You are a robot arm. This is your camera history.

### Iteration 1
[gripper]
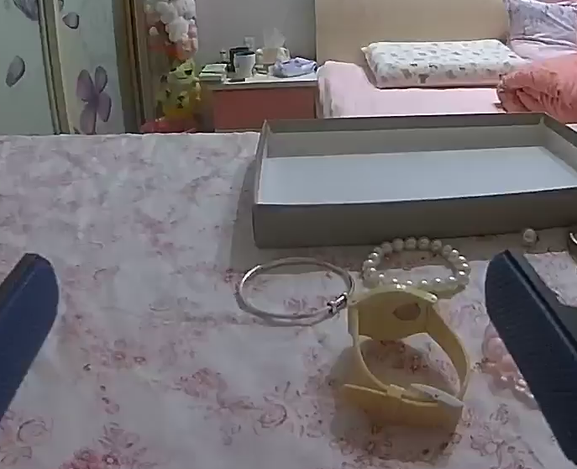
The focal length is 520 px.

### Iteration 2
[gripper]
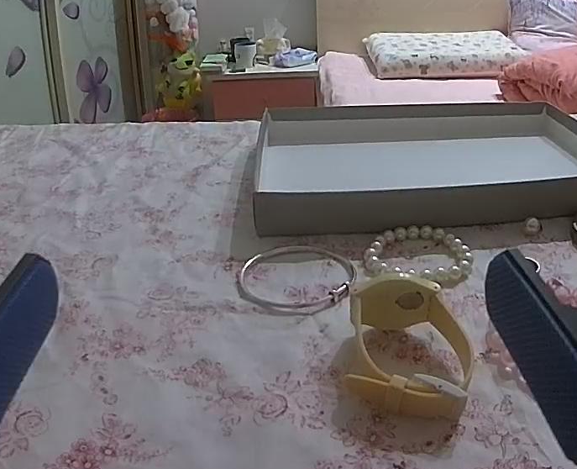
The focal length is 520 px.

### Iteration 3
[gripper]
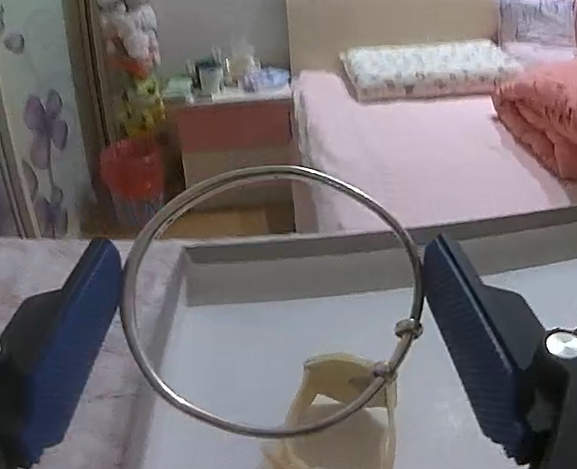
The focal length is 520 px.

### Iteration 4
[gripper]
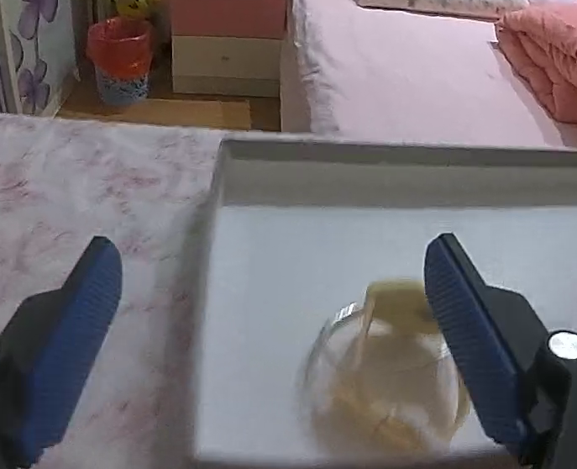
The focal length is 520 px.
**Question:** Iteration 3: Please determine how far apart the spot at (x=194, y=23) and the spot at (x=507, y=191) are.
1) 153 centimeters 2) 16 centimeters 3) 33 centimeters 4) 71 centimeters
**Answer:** 1

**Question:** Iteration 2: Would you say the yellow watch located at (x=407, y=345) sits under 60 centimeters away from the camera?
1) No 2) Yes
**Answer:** 2

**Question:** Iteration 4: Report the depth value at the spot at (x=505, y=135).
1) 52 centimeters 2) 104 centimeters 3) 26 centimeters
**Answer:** 2

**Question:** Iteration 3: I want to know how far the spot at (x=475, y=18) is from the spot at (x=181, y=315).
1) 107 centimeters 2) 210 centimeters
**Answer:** 2

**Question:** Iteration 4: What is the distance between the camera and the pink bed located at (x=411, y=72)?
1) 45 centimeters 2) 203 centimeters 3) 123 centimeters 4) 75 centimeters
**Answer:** 3

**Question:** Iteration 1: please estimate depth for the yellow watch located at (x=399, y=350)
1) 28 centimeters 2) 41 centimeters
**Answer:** 1

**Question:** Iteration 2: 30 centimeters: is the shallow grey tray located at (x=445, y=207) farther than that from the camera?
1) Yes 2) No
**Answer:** 1

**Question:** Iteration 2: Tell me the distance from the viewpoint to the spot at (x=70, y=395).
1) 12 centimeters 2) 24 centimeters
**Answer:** 2

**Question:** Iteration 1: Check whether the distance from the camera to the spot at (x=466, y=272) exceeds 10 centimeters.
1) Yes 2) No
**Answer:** 1

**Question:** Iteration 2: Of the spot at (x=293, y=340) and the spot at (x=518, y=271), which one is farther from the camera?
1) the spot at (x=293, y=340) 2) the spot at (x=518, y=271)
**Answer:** 1

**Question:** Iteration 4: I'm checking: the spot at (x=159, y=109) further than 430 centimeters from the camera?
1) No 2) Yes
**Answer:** 1

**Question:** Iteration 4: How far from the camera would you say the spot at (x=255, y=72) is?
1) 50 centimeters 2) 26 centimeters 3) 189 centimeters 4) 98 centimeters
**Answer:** 3

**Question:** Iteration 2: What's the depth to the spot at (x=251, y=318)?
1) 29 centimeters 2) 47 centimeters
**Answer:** 1

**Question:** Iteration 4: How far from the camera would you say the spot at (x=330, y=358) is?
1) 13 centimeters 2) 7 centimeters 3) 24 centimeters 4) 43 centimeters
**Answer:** 3

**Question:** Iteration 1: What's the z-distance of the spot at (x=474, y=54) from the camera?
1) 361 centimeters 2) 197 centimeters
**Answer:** 2

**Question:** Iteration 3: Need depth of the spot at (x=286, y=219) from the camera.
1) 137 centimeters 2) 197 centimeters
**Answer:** 2

